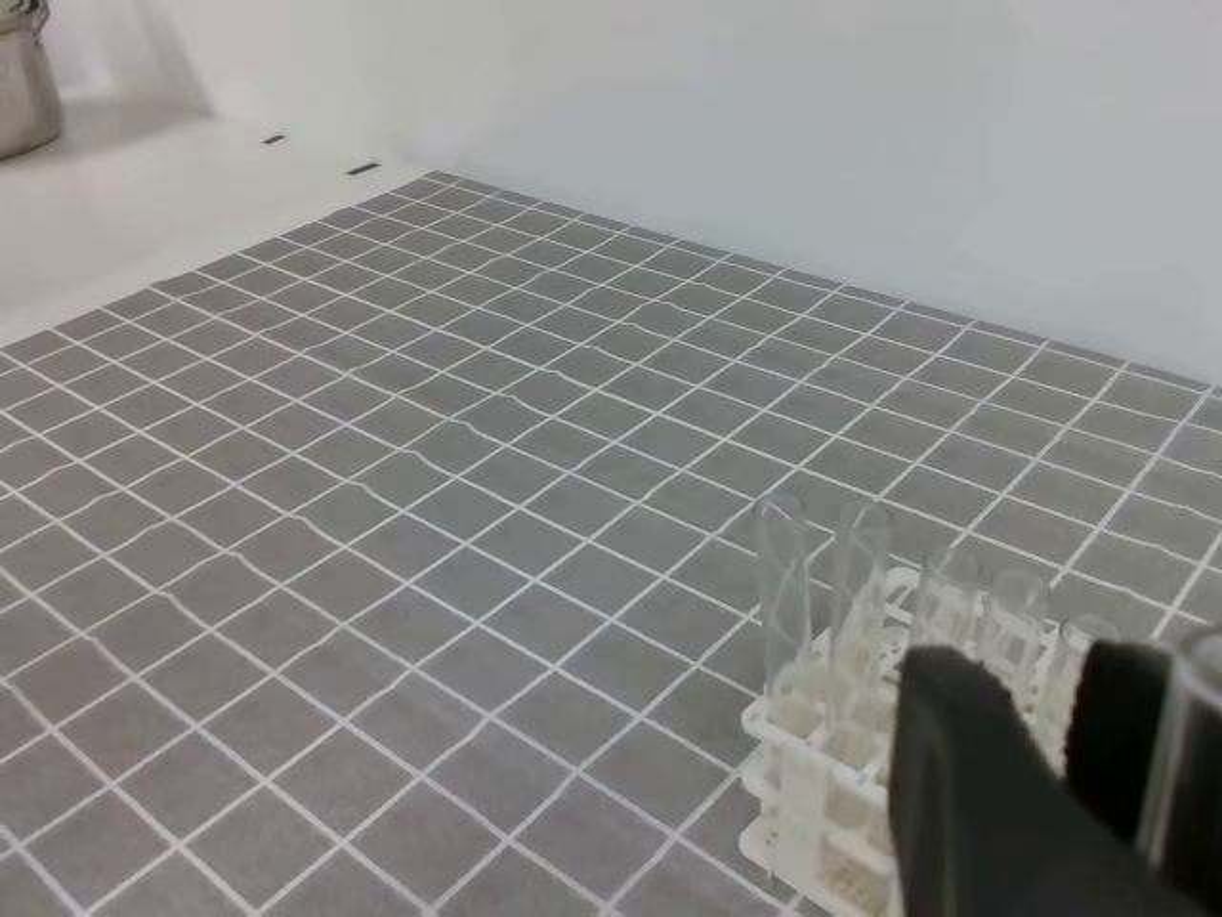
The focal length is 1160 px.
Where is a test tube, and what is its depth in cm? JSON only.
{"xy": [778, 514], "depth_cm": 57.4}
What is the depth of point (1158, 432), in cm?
62.9
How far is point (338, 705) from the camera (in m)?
0.481
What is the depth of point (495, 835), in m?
0.423
